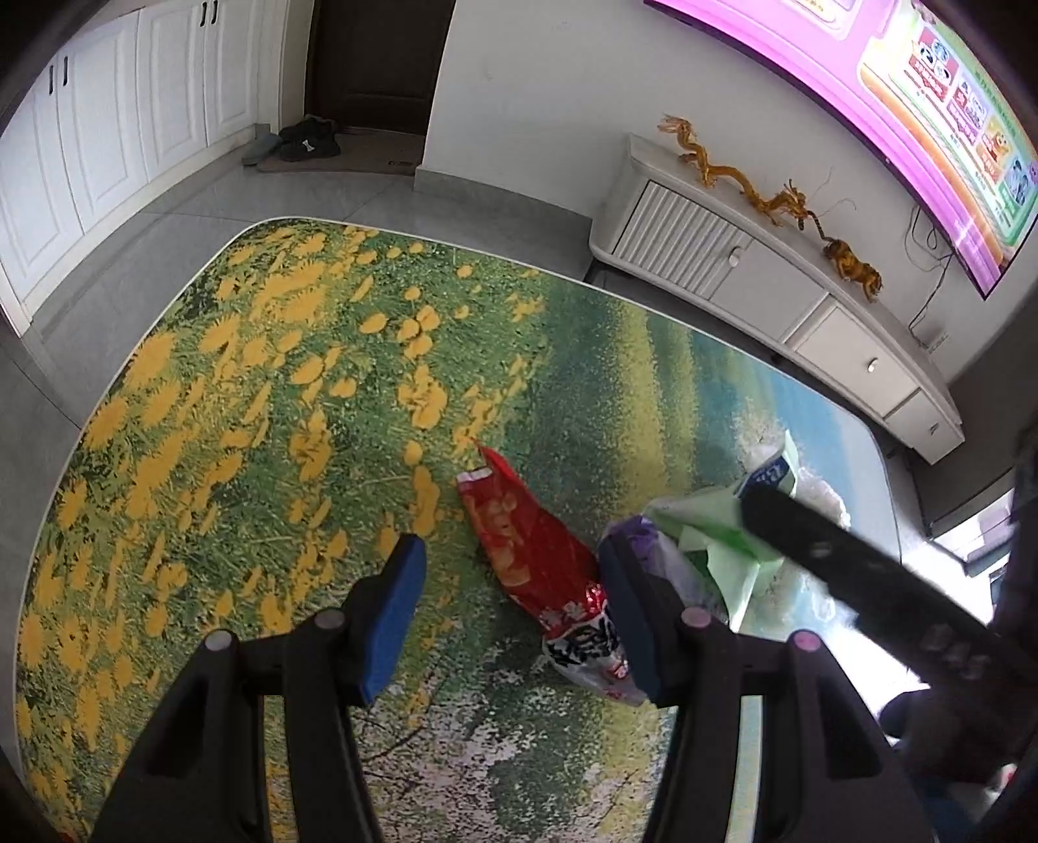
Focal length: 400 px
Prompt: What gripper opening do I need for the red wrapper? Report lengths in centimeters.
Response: 2.8

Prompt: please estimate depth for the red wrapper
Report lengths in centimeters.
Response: 12.6

